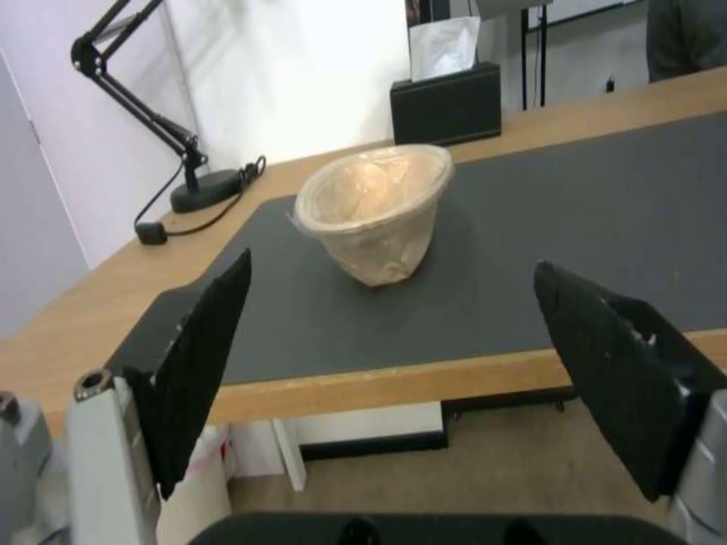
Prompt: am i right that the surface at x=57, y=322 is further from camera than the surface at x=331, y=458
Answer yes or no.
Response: no

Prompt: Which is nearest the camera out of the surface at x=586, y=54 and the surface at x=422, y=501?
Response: surface at x=422, y=501

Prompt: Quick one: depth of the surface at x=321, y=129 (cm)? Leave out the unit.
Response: 85.9

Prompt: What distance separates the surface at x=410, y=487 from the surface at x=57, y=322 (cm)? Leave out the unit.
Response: 96.5

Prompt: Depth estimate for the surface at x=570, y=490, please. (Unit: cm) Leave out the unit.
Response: 102.3

